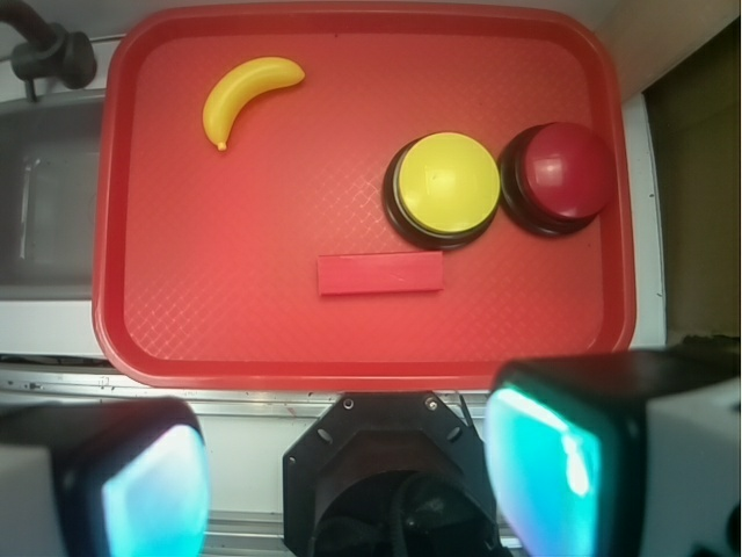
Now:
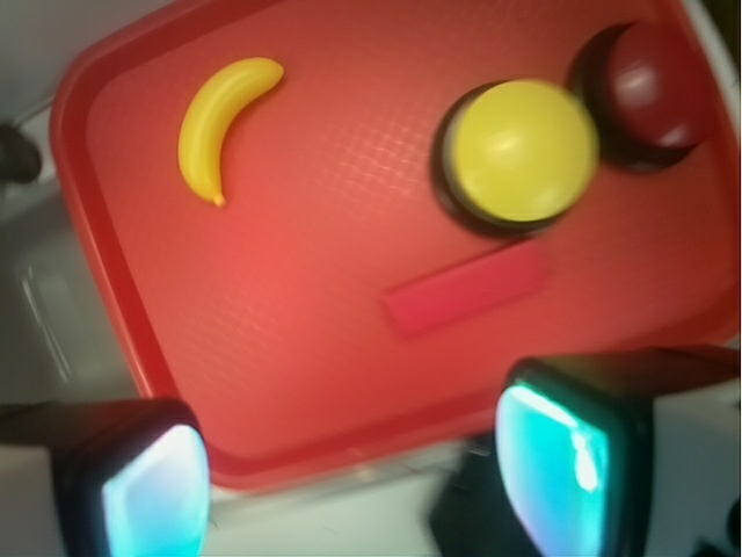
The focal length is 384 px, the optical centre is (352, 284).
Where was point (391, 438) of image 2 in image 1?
[285, 375]
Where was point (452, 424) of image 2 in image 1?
[338, 378]
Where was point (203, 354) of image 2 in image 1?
[159, 261]
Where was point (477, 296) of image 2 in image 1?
[389, 282]
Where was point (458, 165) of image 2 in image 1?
[401, 177]
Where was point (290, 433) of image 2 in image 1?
[204, 349]
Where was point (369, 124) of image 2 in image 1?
[351, 135]
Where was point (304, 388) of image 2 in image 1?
[230, 314]
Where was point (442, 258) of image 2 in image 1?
[372, 247]
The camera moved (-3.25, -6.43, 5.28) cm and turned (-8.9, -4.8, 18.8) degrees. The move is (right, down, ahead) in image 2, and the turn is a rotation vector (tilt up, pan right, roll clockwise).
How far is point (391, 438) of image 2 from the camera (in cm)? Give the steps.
Match in image 1: (285, 375)
Lens distortion: small
With the camera's turn undone = (285, 375) rotated by (8.9, 4.8, -18.8) degrees = (341, 325)
Parallax in y = 325 − 438 = -113 px
Pixels from centre = 325 − 284 = 41 px
Depth = (focal length × move down − pixels from centre × move ahead) / parallax = (384 × (-6.43) − 41 × 5.28) / (-113) = (-2469.12 − 216.48) / (-113) = -2685.6 / (-113) = 23.8 cm
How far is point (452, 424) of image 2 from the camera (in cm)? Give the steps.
Match in image 1: (338, 378)
Lens distortion: small
With the camera's turn undone = (338, 378) rotated by (8.9, 4.8, -18.8) degrees = (390, 312)
Parallax in y = 312 − 424 = -112 px
Pixels from centre = 312 − 284 = 28 px
Depth = (focal length × move down − pixels from centre × move ahead) / parallax = (384 × (-6.43) − 28 × 5.28) / (-112) = (-2469.12 − 147.84) / (-112) = -2616.96 / (-112) = 23.4 cm
